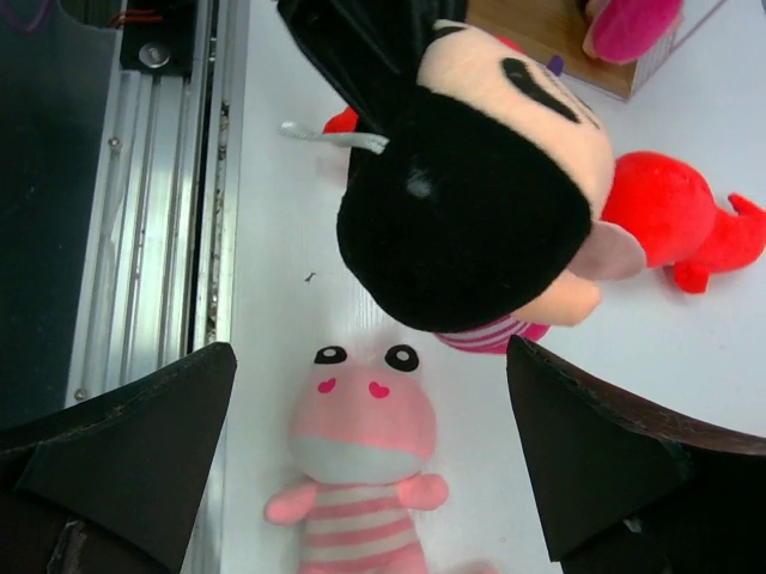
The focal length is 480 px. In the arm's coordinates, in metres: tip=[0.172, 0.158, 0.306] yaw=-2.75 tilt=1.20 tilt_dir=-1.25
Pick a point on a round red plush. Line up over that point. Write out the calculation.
Round red plush: at (661, 200)
Going straight down, the gripper lands at: (328, 408)
Error right in the image: about 0.294 m
Error up in the image: about 0.183 m
Image right, in the arm's axes = (cos(yaw), sin(yaw)) = (cos(-2.75), sin(-2.75)) = (-0.924, -0.382)
Image up, in the arm's axes = (-sin(yaw), cos(yaw)) = (0.382, -0.924)
Move = error right * image right + error up * image up = 0.294 * (-0.924, -0.382) + 0.183 * (0.382, -0.924) = (-0.202, -0.281) m
Goal = tip + move = (0.172, 0.158) + (-0.202, -0.281) = (-0.030, -0.123) m
Distance to move = sqrt((-0.202)^2 + (-0.281)^2) = 0.346 m
Lined up already (within 0.02 m)? 0.346 >= 0.02, so no
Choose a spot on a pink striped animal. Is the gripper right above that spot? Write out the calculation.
Pink striped animal: at (363, 429)
Going straight down, the gripper lands at: (328, 408)
Error right in the image: about 0.025 m
Error up in the image: about -0.016 m
Image right, in the arm's axes = (cos(yaw), sin(yaw)) = (cos(-2.75), sin(-2.75)) = (-0.924, -0.382)
Image up, in the arm's axes = (-sin(yaw), cos(yaw)) = (0.382, -0.924)
Move = error right * image right + error up * image up = 0.025 * (-0.924, -0.382) + (-0.016) * (0.382, -0.924) = (-0.029, 0.005) m
Goal = tip + move = (0.172, 0.158) + (-0.029, 0.005) = (0.143, 0.163) m
Distance to move = sqrt((-0.029)^2 + 0.005^2) = 0.029 m
Lined up (within 0.02 m)? 0.029 >= 0.02, so no
